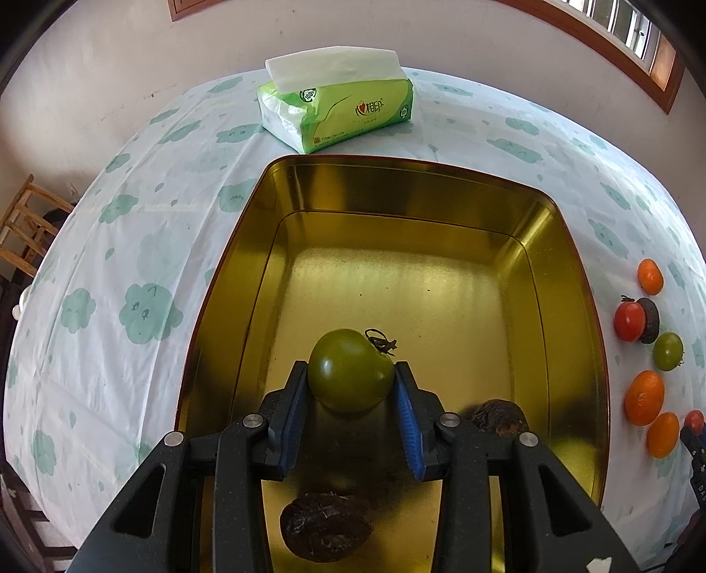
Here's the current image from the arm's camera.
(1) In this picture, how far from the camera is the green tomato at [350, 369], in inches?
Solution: The green tomato at [350, 369] sits about 3.9 inches away.
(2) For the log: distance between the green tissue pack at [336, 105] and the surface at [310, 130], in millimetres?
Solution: Around 32 millimetres, point to point.
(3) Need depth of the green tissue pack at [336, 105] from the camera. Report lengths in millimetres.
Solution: The green tissue pack at [336, 105] sits about 185 millimetres away.
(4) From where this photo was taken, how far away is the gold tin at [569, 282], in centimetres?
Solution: Close to 11.4 centimetres.
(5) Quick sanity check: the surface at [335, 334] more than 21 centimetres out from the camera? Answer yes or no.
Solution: no
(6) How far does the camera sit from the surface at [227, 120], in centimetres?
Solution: 26.5 centimetres, roughly.
